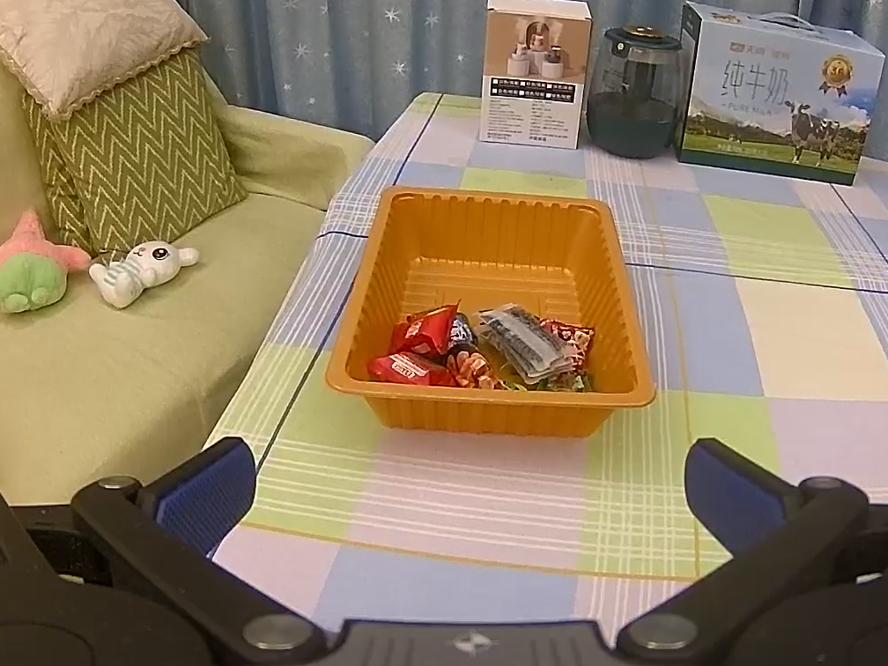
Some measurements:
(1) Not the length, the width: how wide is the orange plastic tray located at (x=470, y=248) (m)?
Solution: about 0.216 m
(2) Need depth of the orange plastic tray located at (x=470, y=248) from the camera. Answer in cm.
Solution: about 63.9 cm
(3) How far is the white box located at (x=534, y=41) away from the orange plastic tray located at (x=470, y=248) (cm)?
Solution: about 32.8 cm
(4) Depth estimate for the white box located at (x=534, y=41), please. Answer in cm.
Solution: about 79.9 cm
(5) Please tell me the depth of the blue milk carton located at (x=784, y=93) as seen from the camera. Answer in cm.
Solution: about 78.8 cm
